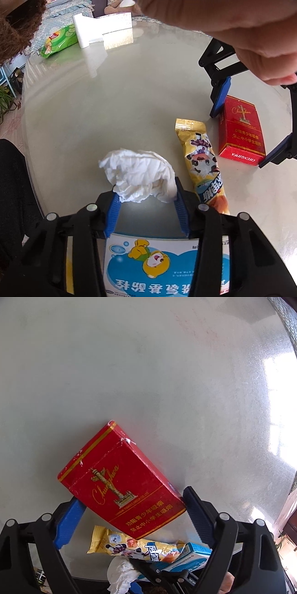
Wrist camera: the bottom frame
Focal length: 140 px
**nearer the camera? the point at (76, 479) or the point at (134, 521)**
point at (76, 479)

**nearer the camera? the point at (99, 436) or the point at (170, 518)**
point at (99, 436)

**nearer the camera? the point at (112, 454) or the point at (177, 513)**
point at (112, 454)

